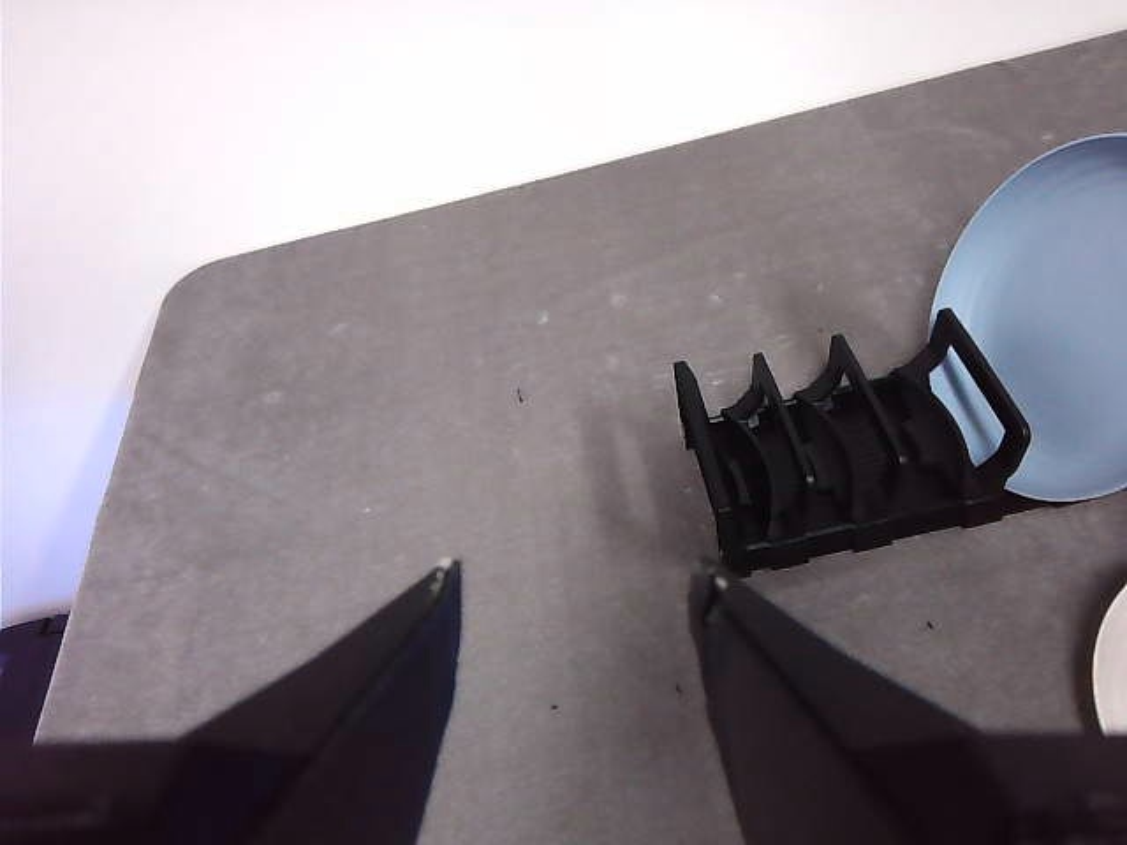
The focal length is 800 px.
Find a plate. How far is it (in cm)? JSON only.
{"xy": [1034, 273], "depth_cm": 50.4}
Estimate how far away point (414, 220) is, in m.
0.82
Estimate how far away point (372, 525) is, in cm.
58.2
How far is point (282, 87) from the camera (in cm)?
71.3
